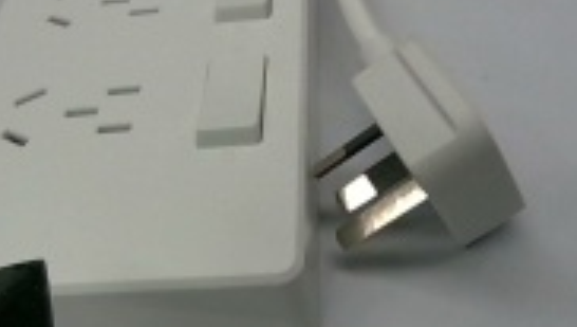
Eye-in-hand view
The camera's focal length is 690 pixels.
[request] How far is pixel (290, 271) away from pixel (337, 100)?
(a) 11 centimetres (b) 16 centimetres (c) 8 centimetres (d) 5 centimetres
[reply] c
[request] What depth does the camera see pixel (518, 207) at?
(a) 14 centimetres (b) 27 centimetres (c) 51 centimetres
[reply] a
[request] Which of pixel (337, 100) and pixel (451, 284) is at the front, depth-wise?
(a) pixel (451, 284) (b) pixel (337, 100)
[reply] a
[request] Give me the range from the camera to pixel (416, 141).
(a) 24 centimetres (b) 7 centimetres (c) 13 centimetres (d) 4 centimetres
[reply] c
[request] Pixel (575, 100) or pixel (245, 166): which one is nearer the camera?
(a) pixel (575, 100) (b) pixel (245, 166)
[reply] b
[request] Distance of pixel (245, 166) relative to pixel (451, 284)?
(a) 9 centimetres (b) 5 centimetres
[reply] b
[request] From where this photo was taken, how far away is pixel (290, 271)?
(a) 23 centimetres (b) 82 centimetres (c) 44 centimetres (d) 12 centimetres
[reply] d
